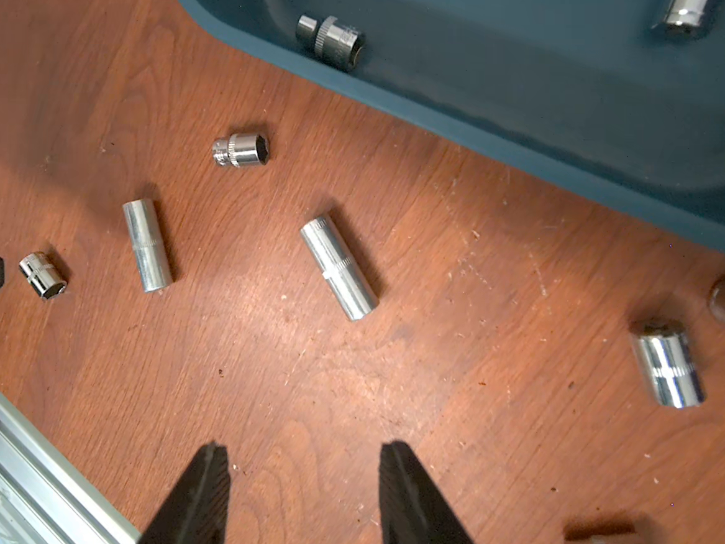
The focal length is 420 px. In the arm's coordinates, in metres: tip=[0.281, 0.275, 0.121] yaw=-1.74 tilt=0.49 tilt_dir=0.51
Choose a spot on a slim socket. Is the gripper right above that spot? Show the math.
Slim socket: at (137, 211)
Where the gripper would land: (387, 326)
Offset right in the picture ≈ -0.135 m
Offset up in the picture ≈ 0.049 m
Picture right, in the arm's axes = (cos(yaw), sin(yaw)) = (cos(-1.74), sin(-1.74)) = (-0.168, -0.986)
Picture up, in the arm's axes = (-sin(yaw), cos(yaw)) = (0.986, -0.168)
Move = offset right × picture right + offset up × picture up = -0.135 × (-0.168, -0.986) + 0.049 × (0.986, -0.168) = (0.071, 0.125) m
Target = tip + move = (0.281, 0.275) + (0.071, 0.125) = (0.352, 0.400) m
Distance to move = √(0.071² + 0.125²) = 0.144 m
Lined up (within 0.02 m)? 0.144 ≥ 0.02, so no
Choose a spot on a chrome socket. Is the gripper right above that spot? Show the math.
Chrome socket: at (46, 280)
Where the gripper would land: (387, 326)
Offset right in the picture ≈ -0.214 m
Offset up in the picture ≈ 0.007 m
Picture right, in the arm's axes = (cos(yaw), sin(yaw)) = (cos(-1.74), sin(-1.74)) = (-0.168, -0.986)
Picture up, in the arm's axes = (-sin(yaw), cos(yaw)) = (0.986, -0.168)
Move = offset right × picture right + offset up × picture up = -0.214 × (-0.168, -0.986) + 0.007 × (0.986, -0.168) = (0.043, 0.210) m
Target = tip + move = (0.281, 0.275) + (0.043, 0.210) = (0.324, 0.485) m
Distance to move = √(0.043² + 0.210²) = 0.214 m
Lined up (within 0.02 m)? 0.214 ≥ 0.02, so no
